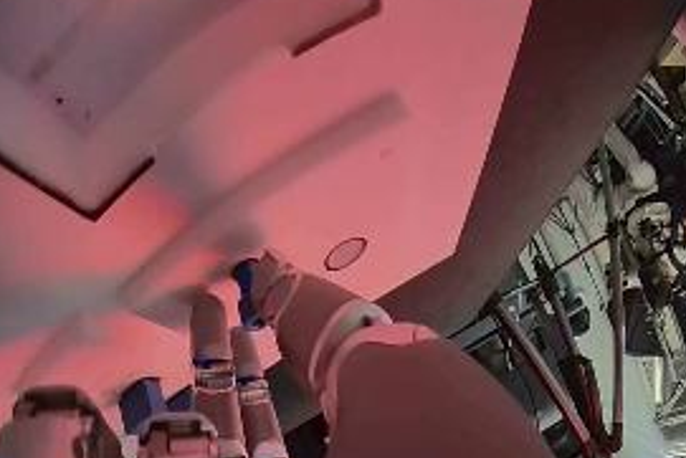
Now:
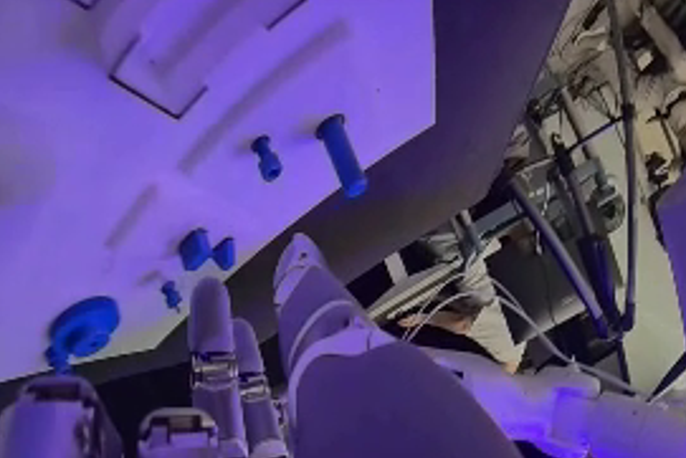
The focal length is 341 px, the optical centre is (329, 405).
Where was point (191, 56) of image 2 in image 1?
[119, 76]
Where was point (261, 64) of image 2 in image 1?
[261, 138]
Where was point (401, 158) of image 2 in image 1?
[406, 290]
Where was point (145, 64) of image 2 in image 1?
[7, 78]
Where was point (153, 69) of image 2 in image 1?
[27, 94]
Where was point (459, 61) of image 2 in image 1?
[497, 180]
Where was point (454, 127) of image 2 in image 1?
[464, 257]
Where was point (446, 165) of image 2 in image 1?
[446, 296]
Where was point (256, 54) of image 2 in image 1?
[256, 117]
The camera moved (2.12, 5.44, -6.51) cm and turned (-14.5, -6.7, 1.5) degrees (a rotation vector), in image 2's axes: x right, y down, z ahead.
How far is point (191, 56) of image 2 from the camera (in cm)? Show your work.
Match in image 1: (119, 76)
Lens distortion: too large to triangulate
Estimated depth ≈ 9.6 cm
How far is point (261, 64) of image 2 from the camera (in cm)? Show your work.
Match in image 1: (261, 138)
Lens distortion: too large to triangulate
Estimated depth ≈ 13.4 cm
